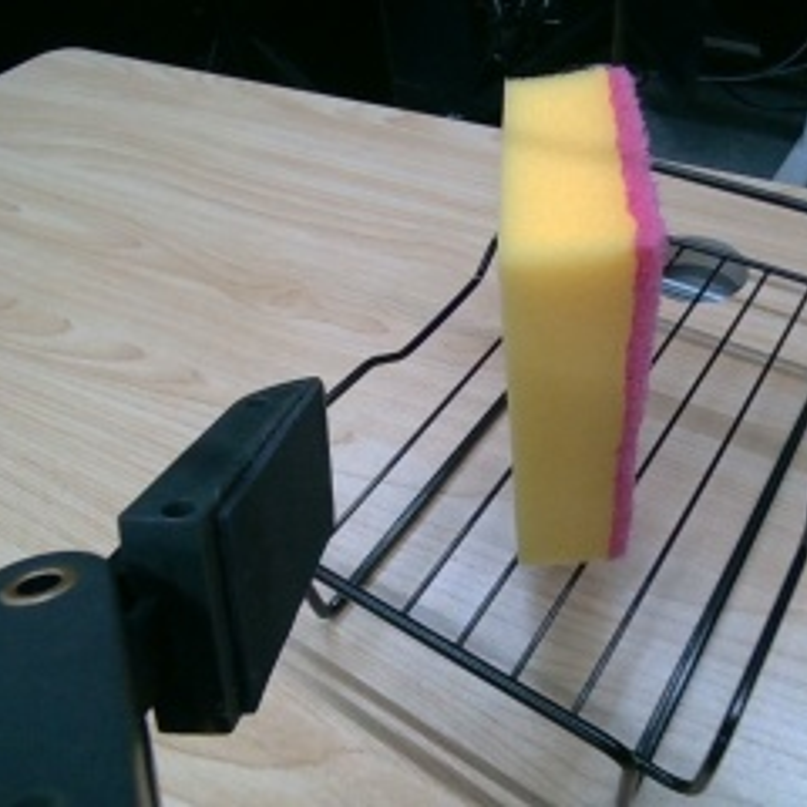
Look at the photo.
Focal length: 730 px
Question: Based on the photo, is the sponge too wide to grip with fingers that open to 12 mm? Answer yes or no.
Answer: Yes.

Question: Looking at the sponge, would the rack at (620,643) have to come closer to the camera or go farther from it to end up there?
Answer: closer

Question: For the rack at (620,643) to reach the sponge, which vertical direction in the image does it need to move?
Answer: up

